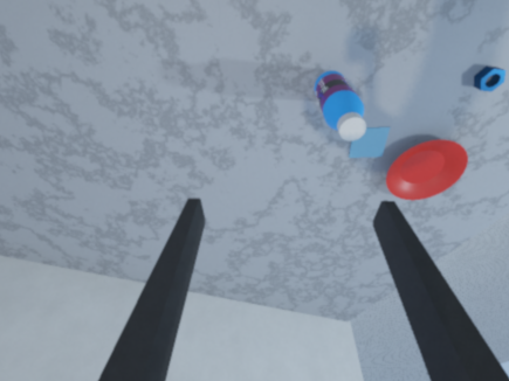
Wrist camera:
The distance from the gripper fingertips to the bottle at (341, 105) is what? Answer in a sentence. The Euclidean distance from the gripper fingertips to the bottle at (341, 105) is 21.7 centimetres.
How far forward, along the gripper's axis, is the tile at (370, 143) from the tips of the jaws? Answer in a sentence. Counting only the direction the gripper points, the tile at (370, 143) is ahead of the jaw tips by 30.5 centimetres.
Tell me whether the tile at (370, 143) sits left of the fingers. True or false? False.
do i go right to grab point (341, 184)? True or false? True.
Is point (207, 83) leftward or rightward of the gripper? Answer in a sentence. Relative to the gripper, point (207, 83) is on the left.
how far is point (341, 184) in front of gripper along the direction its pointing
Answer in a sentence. Counting only the direction the gripper points, point (341, 184) is ahead of the jaw tips by 30.4 centimetres.
